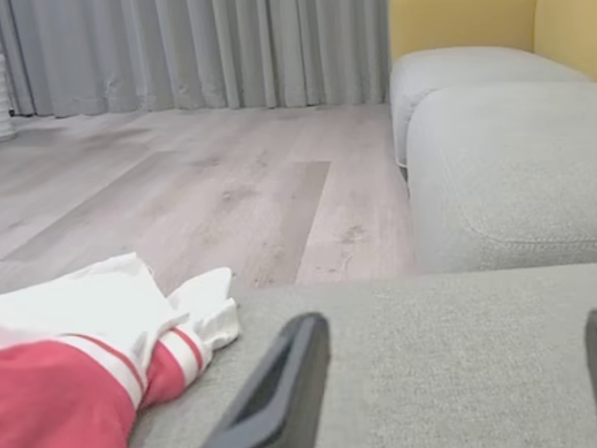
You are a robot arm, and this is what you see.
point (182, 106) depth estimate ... 3867 millimeters.
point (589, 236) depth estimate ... 623 millimeters.
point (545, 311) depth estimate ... 378 millimeters.
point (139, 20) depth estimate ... 3752 millimeters.
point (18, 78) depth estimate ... 3909 millimeters.
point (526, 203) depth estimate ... 687 millimeters.
